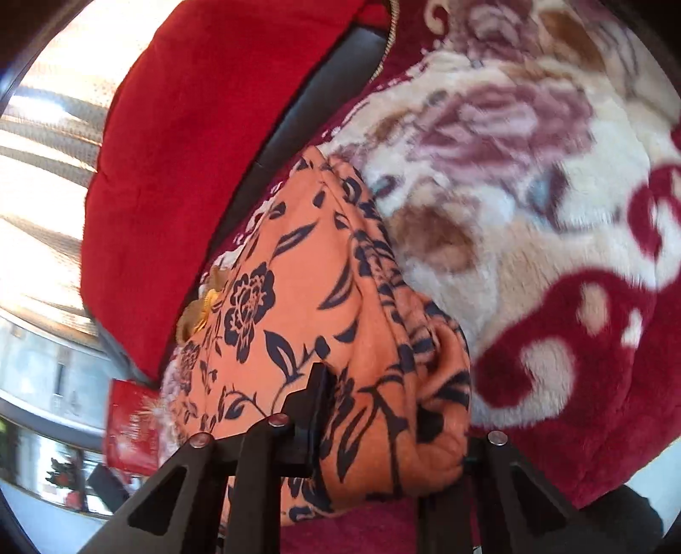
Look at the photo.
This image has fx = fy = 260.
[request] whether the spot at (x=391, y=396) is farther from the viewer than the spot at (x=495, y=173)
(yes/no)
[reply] No
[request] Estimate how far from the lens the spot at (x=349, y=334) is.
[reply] 11.5 centimeters
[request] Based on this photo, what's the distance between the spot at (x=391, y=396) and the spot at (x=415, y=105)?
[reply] 22.6 centimeters
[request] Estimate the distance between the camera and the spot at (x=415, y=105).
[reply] 17.7 centimeters
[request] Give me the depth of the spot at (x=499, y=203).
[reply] 10.7 centimeters
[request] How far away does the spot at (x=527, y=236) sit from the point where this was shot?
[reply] 9.4 centimeters
